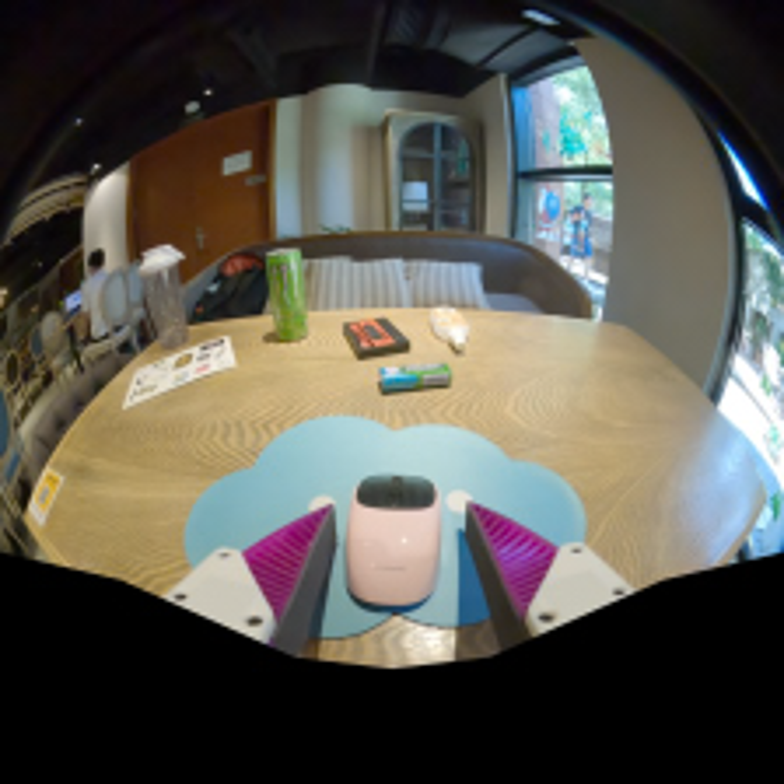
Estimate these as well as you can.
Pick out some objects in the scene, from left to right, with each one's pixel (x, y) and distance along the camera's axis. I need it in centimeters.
clear plastic cup: [159, 271], 41.5 cm
white sticker sheet: [204, 358], 44.9 cm
black backpack: [239, 288], 124.5 cm
green can: [285, 267], 42.2 cm
blue cloud-shaped mat: [327, 456], 26.5 cm
striped cushion: [334, 285], 119.9 cm
black red box: [376, 337], 45.5 cm
pink computer mouse: [393, 523], 16.3 cm
green blue small packet: [421, 376], 35.1 cm
striped cushion: [432, 285], 122.6 cm
glass door cabinet: [432, 162], 201.3 cm
white plastic bottle: [449, 327], 47.6 cm
brown sofa: [512, 271], 138.1 cm

